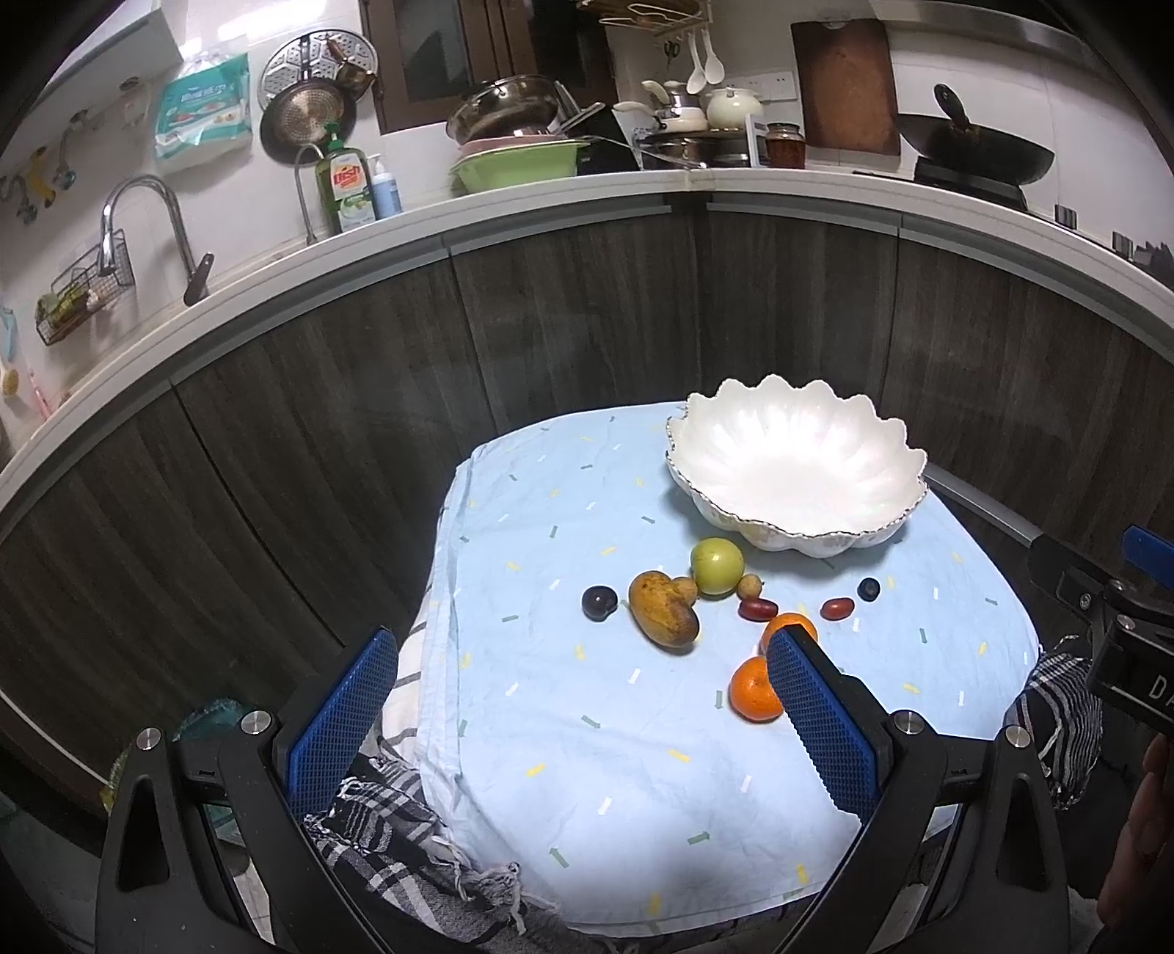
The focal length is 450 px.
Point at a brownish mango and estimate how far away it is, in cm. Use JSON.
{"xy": [662, 609], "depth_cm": 32.7}
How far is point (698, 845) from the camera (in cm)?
21.6
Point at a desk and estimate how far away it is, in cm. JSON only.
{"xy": [624, 807], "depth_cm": 24.6}
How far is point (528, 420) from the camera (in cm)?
70.9
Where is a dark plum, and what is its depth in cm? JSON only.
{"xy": [599, 602], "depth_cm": 36.8}
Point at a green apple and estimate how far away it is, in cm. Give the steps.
Position in the image: (717, 565)
Endpoints: (717, 537), (717, 598)
Size in pixels = 598 - 537 = 61 px
Physical size ≈ 5.2 cm
Distance = focal length * physical size / size in pixels = 450 * 5.2 / 61 = 38.4 cm
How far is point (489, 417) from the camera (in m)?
0.665
